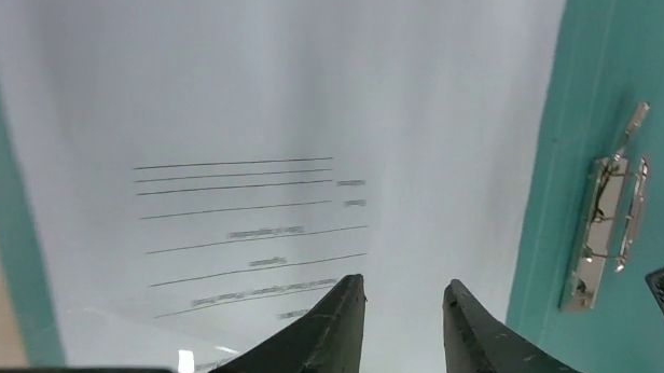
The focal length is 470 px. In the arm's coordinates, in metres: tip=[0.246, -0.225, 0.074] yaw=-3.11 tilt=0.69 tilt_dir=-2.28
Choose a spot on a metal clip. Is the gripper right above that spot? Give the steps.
Metal clip: at (609, 176)
Where the gripper would land: (331, 230)
Offset right in the image ≈ 0.163 m
Offset up in the image ≈ 0.006 m
Image right, in the arm's axes = (cos(yaw), sin(yaw)) = (cos(-3.11), sin(-3.11)) = (-1.000, -0.032)
Image up, in the arm's axes = (-sin(yaw), cos(yaw)) = (0.032, -1.000)
Move = offset right × image right + offset up × image up = 0.163 × (-1.000, -0.032) + 0.006 × (0.032, -1.000) = (-0.163, -0.011) m
New position = tip + move = (0.246, -0.225) + (-0.163, -0.011) = (0.083, -0.236) m
Length of the move = √((-0.163)² + (-0.011)²) = 0.163 m
Lined up (within 0.02 m)? 0.163 ≥ 0.02, so no
